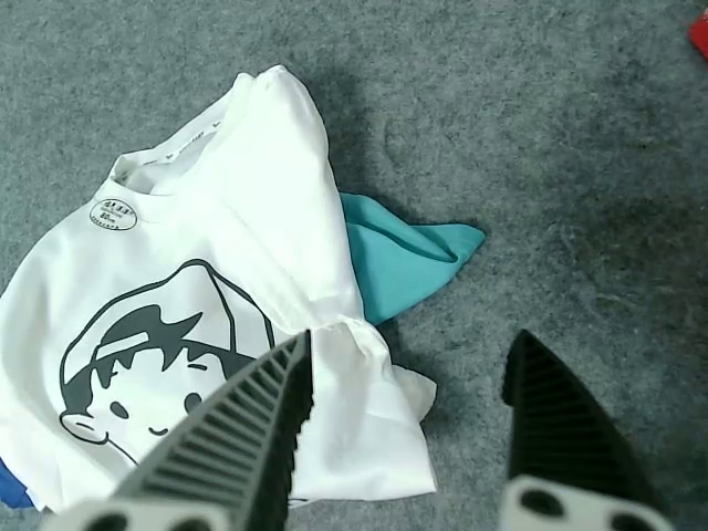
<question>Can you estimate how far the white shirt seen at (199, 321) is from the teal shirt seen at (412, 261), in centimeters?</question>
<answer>11.9 cm</answer>
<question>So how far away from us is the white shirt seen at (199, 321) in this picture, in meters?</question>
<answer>0.266 m</answer>
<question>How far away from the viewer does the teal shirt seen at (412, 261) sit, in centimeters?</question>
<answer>27.7 cm</answer>
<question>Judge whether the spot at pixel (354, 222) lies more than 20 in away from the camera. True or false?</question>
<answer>false</answer>
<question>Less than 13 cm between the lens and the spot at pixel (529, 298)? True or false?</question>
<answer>false</answer>
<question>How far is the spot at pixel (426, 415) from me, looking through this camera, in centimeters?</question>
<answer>28.1 cm</answer>
